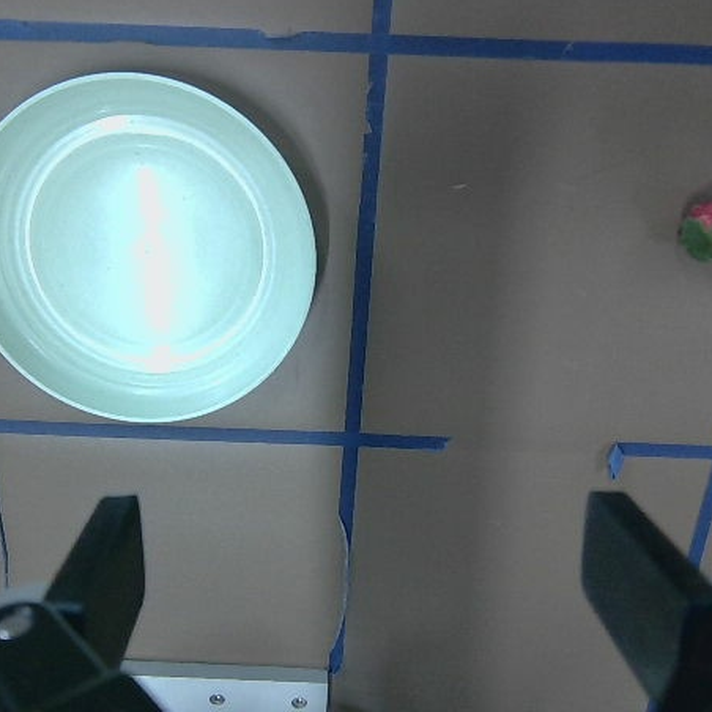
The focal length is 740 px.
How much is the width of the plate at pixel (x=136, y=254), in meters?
It measures about 0.197 m.
